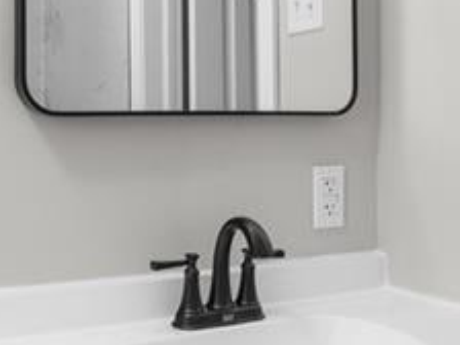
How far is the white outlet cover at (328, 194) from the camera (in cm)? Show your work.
Edge pixels: (328, 165), (328, 230)
Actual size ≈ 12.2 cm
Apparent size = 230 - 165 = 65 px
Focal length ≈ 820 px
Distance from the camera = focal length · actual size / apparent size = 820 · 12.2 / 65 = 153.9 cm
